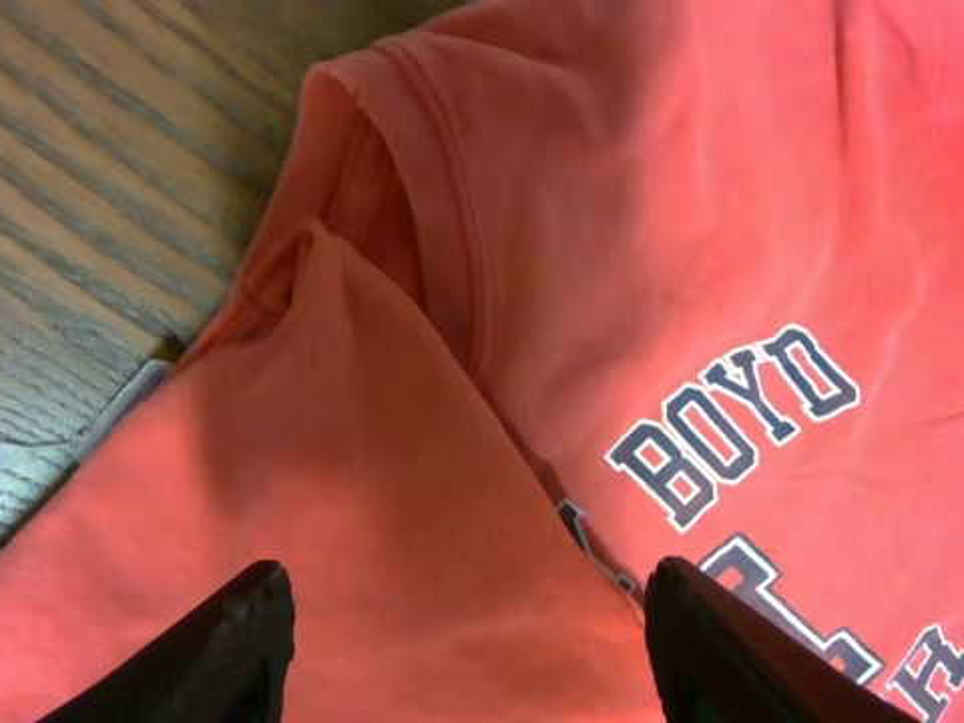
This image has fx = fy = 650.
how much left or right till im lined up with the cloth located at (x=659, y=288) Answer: Should be 0.061 metres right.
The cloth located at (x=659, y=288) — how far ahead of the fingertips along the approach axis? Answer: 0.127 metres forward.
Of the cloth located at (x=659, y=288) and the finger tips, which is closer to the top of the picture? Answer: The cloth located at (x=659, y=288) is closer to the top edge than the finger tips.
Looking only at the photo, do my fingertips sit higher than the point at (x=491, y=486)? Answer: No.
